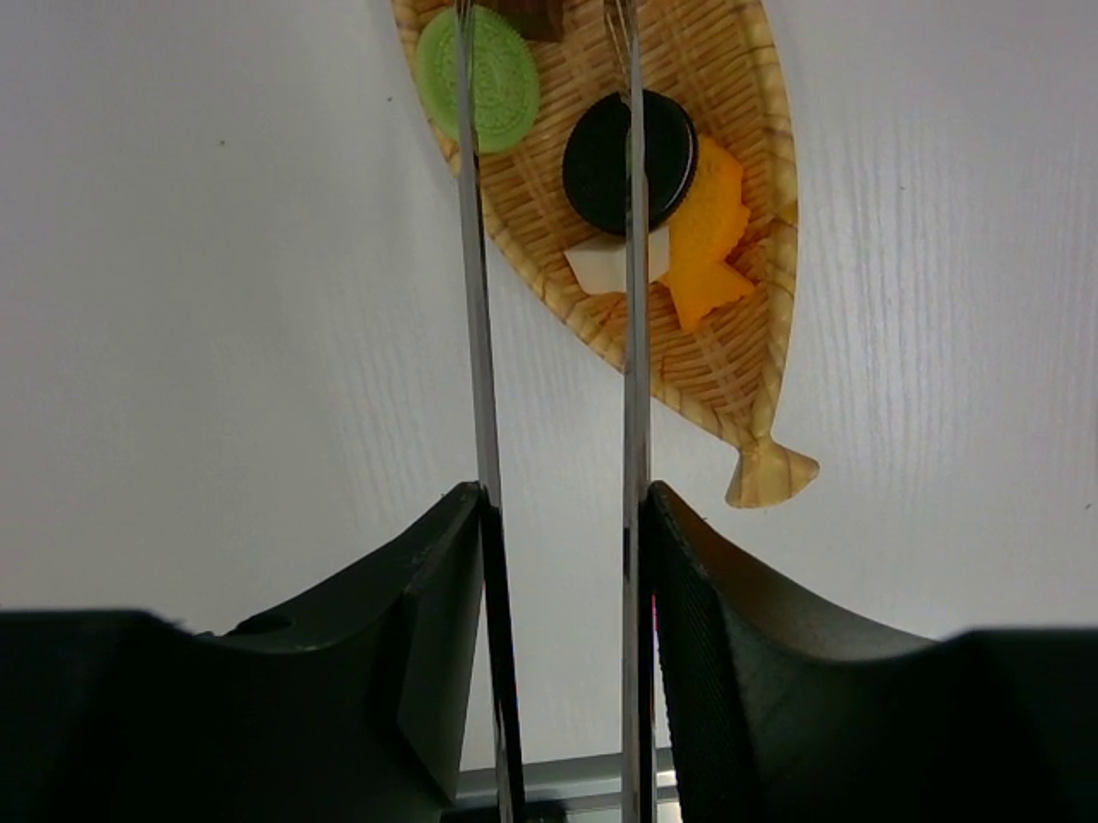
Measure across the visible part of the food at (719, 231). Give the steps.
Physical span ≈ 2.4 cm
Endpoints: (671, 235), (745, 230)
Apparent span = √((745 - 671)² + (235 - 230)²) = 74 px
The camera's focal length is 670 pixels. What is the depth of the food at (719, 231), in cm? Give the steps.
Depth = focal length × physical span / apparent span = 670 × 2.4 / 74 = 21.7 cm
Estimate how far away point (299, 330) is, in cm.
26.8
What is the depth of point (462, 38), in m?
0.21
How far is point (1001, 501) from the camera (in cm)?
27.9
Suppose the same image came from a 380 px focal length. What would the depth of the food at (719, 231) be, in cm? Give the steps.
Depth = focal length × physical span / apparent span = 380 × 2.4 / 74 = 12.3 cm
